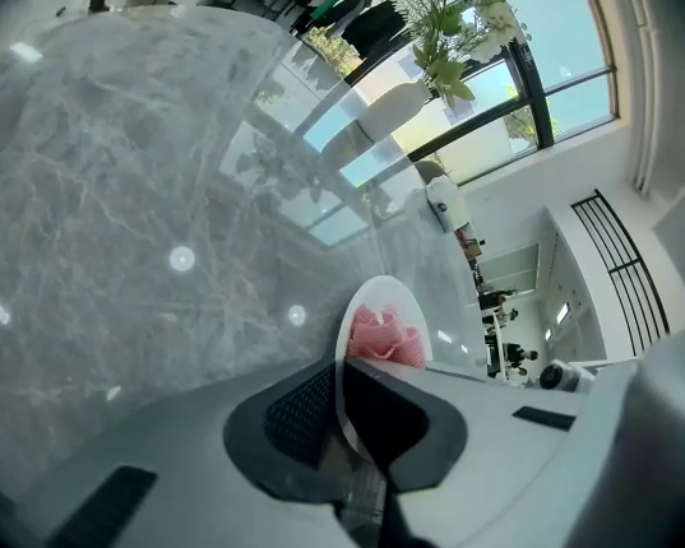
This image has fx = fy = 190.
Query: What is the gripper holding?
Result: The gripper is holding the edge of a white plate between its dark fingers.
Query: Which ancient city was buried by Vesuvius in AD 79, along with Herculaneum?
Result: Pompeii
Query: Depth of the spot at pixel <350, 428> from the viewer (centimetres)?
Result: 10.0 centimeters.
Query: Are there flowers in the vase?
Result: Yes, there are.
Query: need distance the spot at pixel <251, 185> to the plate at <380, 292>
Report lengths in centimetres.
Result: 12.2 centimeters.
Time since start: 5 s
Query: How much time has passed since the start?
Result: 5 seconds have passed since the start.
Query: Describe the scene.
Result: A gripper is over a shiny grey marbled table in a bright room, close to something pink and crumpled. A white vase of flowers stands on the table near large windows. White walls, a dark railing and some people are visible in the background.
Query: Determine whether the spot at pixel <495, 196> or the spot at pixel <251, 185> is closer to the camera.
Result: The spot at pixel <251, 185>.
Query: Does the camera see the plate at <380, 292> at a greater distance than the spot at pixel <389, 226>? True or false?
Result: False.
